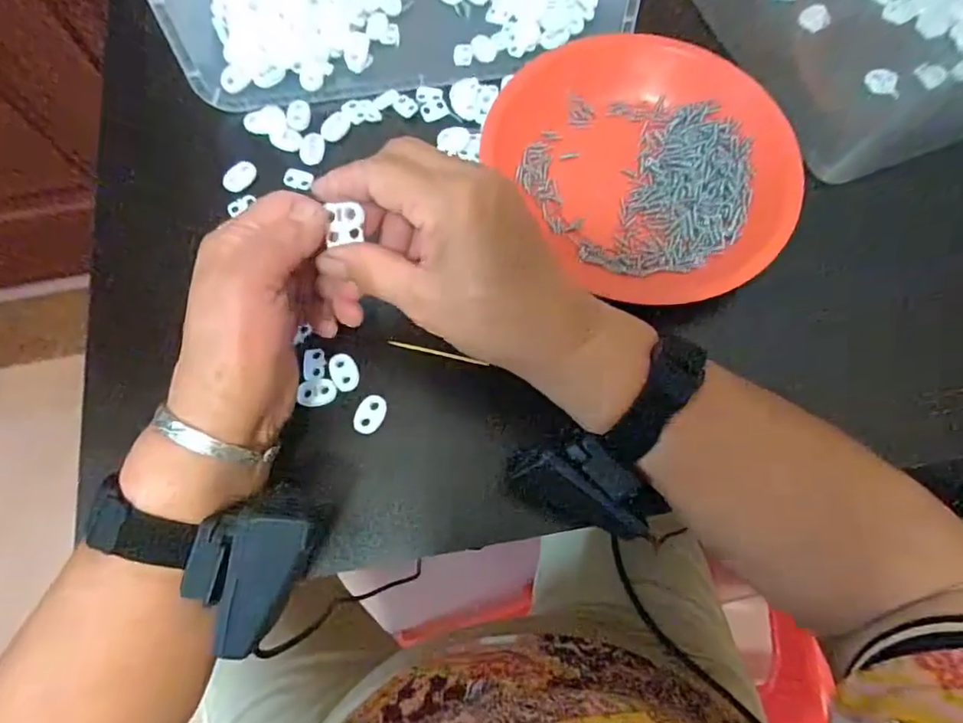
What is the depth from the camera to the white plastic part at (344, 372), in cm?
31.9
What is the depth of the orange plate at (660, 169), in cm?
35.3
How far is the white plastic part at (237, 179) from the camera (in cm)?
35.3
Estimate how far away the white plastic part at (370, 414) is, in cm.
31.1
